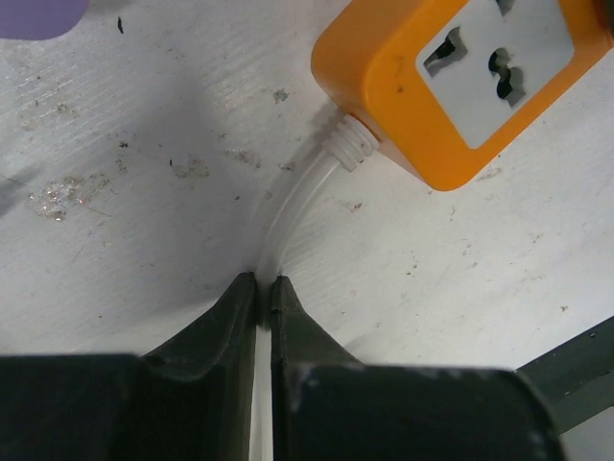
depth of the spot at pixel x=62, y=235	11.6 centimetres
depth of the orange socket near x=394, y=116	9.8 centimetres
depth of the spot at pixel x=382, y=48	8.9 centimetres
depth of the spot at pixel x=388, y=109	9.7 centimetres
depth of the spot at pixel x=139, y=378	3.6 centimetres
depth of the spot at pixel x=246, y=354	9.8 centimetres
